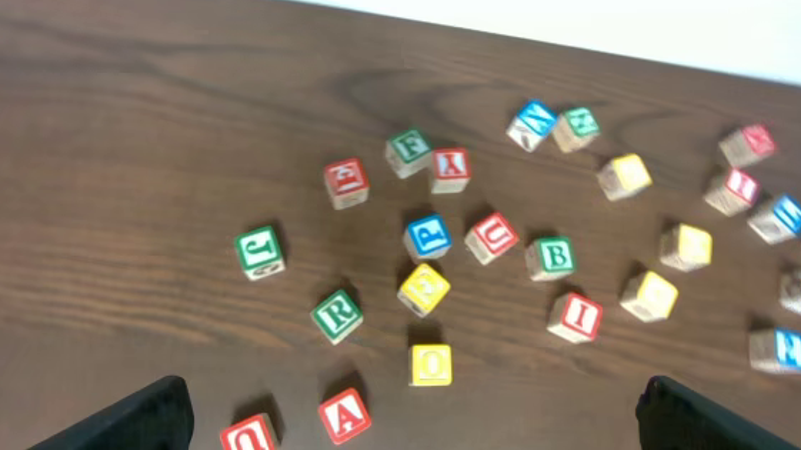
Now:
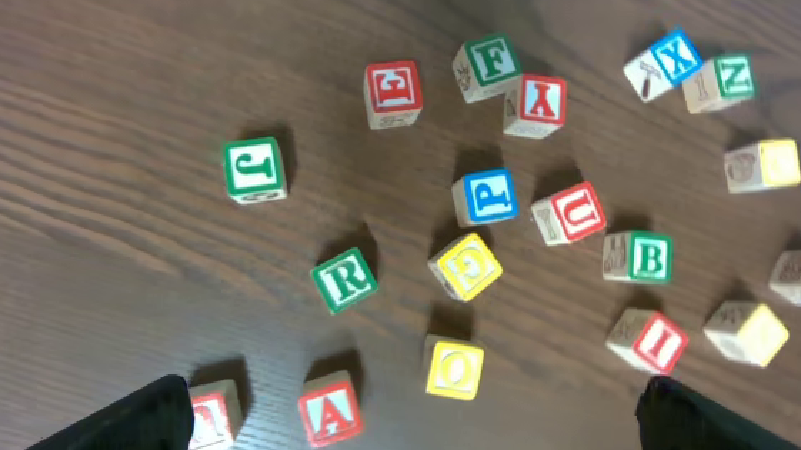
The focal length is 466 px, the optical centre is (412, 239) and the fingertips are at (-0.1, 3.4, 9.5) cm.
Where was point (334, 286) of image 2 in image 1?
[330, 320]
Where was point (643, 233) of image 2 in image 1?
[547, 239]
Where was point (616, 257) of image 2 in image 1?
[534, 262]
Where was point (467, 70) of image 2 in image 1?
[395, 156]
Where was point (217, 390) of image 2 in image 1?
[257, 414]
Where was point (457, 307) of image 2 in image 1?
[426, 324]
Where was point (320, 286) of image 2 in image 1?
[320, 321]
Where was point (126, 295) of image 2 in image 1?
[177, 363]
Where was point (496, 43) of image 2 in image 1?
[410, 134]
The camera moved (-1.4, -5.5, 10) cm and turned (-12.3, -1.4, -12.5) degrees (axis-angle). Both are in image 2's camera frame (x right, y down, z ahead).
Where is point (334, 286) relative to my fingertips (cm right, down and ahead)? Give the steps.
In image 1: (330, 320)
Lens distortion: small
Corrected for the turn = (330, 320) rotated by (12.3, 1.4, 12.5) degrees = (338, 202)
Parallax in y = 202 - 286 = -84 px
Pixels from centre = 202 - 239 = -37 px
Depth = (focal length × move down - pixels from centre × move ahead) / parallax = (466 × (-5.5) - (-37) × 10) / (-84) = (-2563 - (-370)) / (-84) = -2193 / (-84) = 26.1 cm
Right of the camera = (x - centre x) × depth / focal length = (334 - 412) × 26.1 / 466 = -4.4 cm
Down from the camera = (y - centre y) × depth / focal length = (286 - 239) × 26.1 / 466 = 2.6 cm
From the fingertips = (right, down, depth) - fingertips = (-4.4, 2.6, 26.1) - (-0.1, 3.4, 9.5) = (-4.3, -0.8, 16.6) cm
Between the fingers? no
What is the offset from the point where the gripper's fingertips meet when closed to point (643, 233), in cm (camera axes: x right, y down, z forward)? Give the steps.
In image 1: (547, 239)
Lens distortion: small
Corrected for the turn = (547, 239) rotated by (12.3, 1.4, 12.5) degrees = (569, 169)
Parallax in x = 569 - 643 = -74 px
Pixels from centre = 569 - 412 = 157 px
Depth = (focal length × move right - pixels from centre × move ahead) / parallax = (466 × (-1.4) - 157 × 10) / (-74) = (-652.4 - 1570) / (-74) = -2222.4 / (-74) = 30.0 cm
Right of the camera = (x - centre x) × depth / focal length = (643 - 412) × 30.0 / 466 = 14.9 cm
Down from the camera = (y - centre y) × depth / focal length = (233 - 239) × 30.0 / 466 = -0.4 cm
From the fingertips = (right, down, depth) - fingertips = (14.9, -0.4, 30.0) - (-0.1, 3.4, 9.5) = (15.0, -3.8, 20.5) cm
Between the fingers? no
